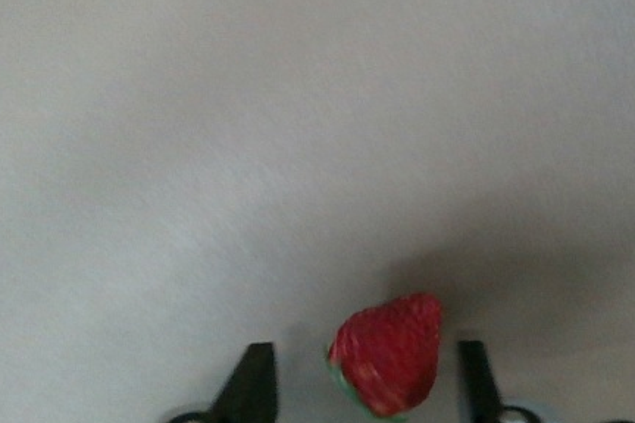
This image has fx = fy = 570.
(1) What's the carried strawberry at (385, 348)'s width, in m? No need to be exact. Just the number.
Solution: 0.03
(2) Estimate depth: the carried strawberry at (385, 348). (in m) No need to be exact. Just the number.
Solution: 0.14
